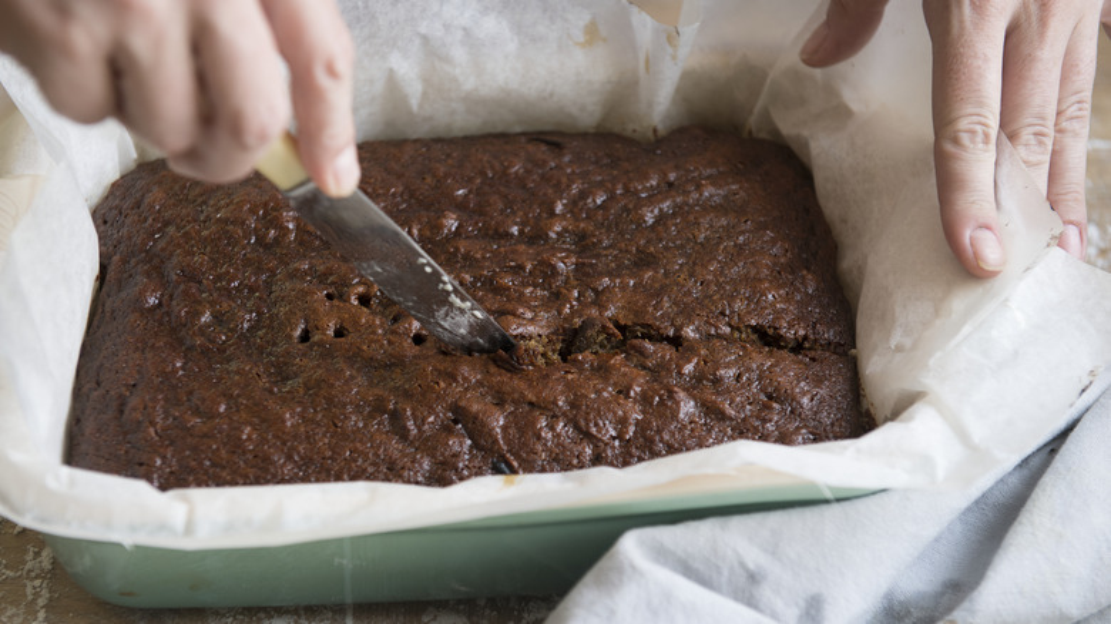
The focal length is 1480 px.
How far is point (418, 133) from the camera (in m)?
0.567
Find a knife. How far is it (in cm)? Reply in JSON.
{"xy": [386, 255], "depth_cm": 43.4}
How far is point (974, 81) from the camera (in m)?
0.462
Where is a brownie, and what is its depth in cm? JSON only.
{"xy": [540, 248], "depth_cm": 50.1}
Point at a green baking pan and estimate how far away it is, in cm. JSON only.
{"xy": [403, 557], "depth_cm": 42.3}
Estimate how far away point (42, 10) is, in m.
0.329
